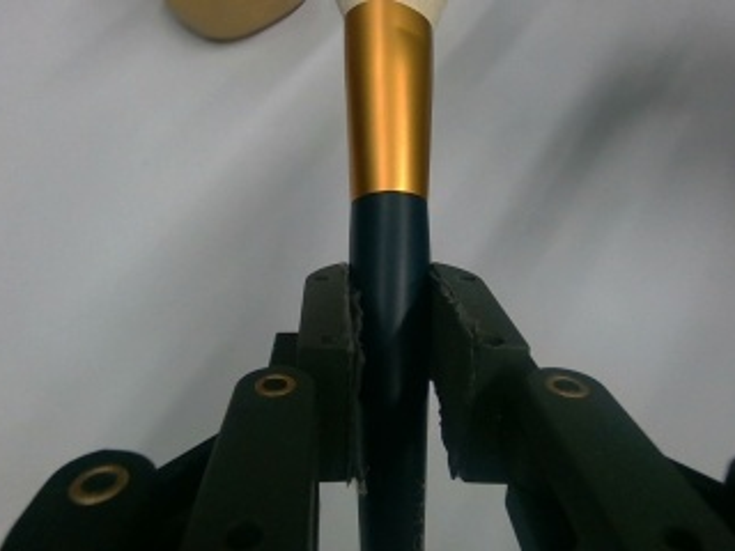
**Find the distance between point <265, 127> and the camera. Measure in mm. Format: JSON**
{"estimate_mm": 236}

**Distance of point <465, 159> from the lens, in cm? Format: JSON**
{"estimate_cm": 23.5}

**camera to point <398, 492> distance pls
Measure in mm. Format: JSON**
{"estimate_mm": 85}

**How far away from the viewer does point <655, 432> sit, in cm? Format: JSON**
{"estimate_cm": 19.0}

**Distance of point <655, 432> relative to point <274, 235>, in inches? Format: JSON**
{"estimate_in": 6.6}

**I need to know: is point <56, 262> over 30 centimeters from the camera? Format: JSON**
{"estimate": false}

